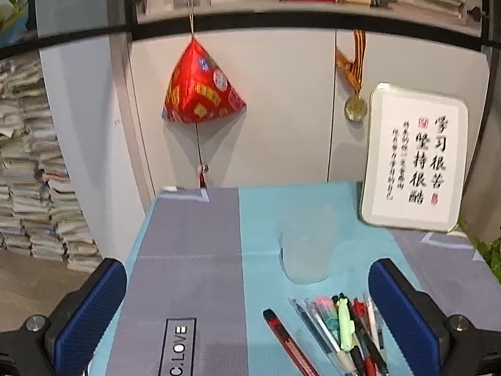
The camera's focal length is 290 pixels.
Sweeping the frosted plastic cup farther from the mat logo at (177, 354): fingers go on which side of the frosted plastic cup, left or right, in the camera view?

left

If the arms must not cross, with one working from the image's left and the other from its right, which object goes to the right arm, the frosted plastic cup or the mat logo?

the frosted plastic cup

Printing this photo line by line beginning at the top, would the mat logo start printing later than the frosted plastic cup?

yes

